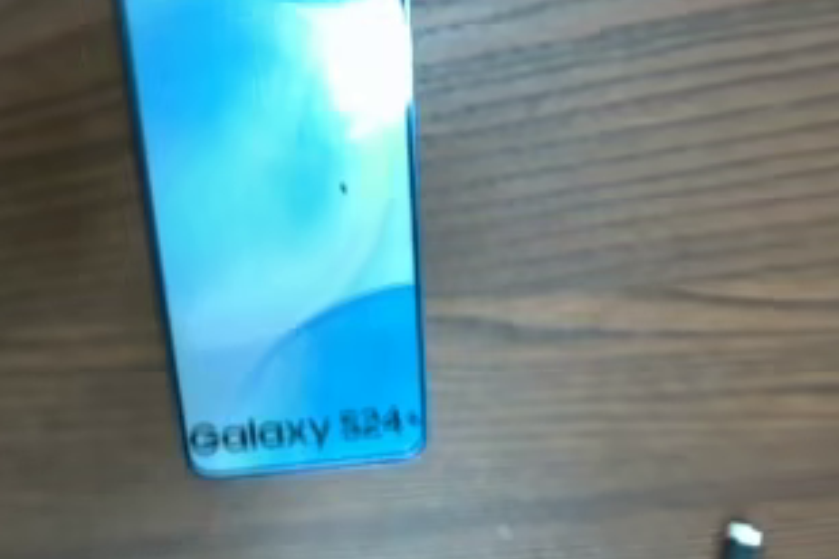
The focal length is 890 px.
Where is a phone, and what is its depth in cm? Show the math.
Pixel: (270, 194)
Opposite edges: (146, 201), (417, 183)
Apparent size = sqrt((417 - 146)^2 + (201 - 183)^2) = 272 px
Physical size ≈ 7.4 cm
Distance = focal length * physical size / apparent size = 890 * 7.4 / 272 = 24.2 cm
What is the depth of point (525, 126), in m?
0.258
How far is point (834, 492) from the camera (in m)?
0.318
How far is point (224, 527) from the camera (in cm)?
28.7
